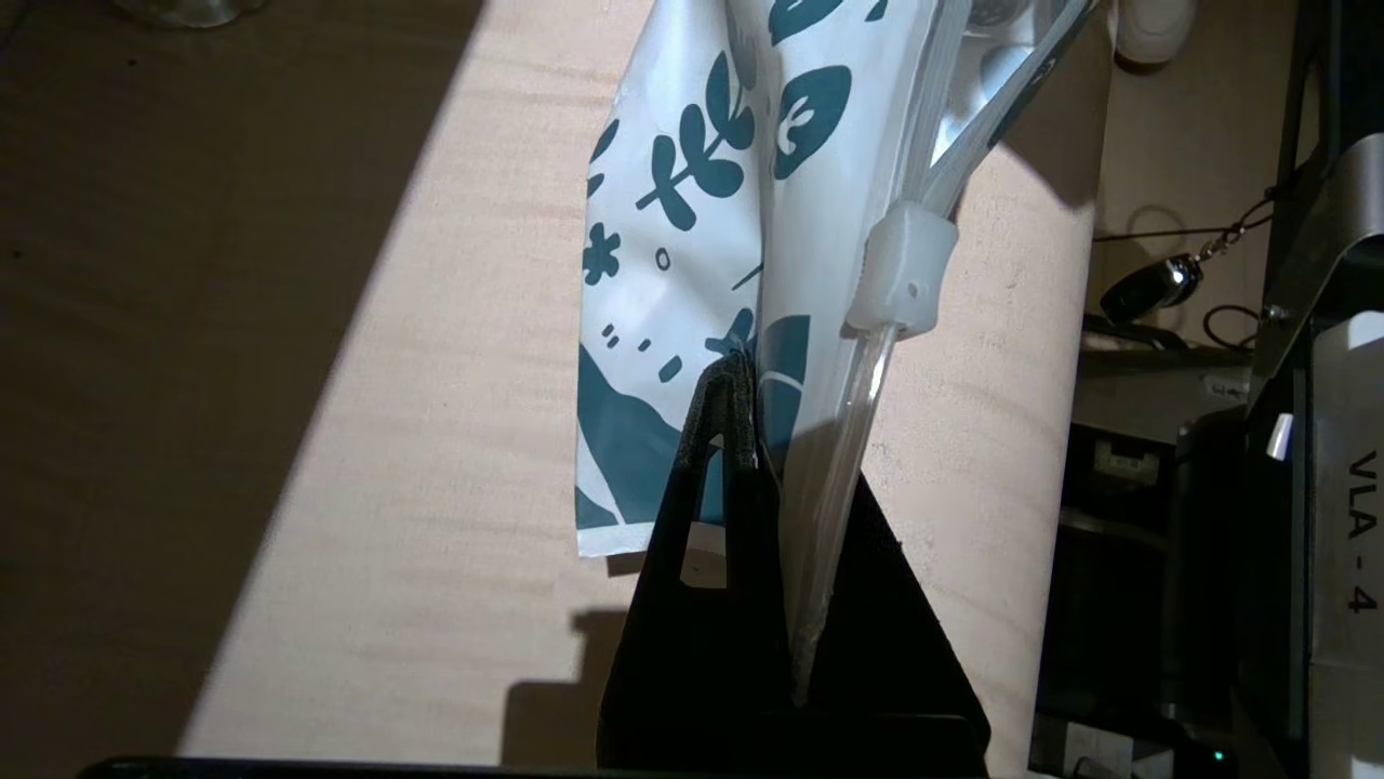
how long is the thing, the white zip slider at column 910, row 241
1.3 cm.
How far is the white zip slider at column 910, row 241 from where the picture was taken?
7.1 cm.
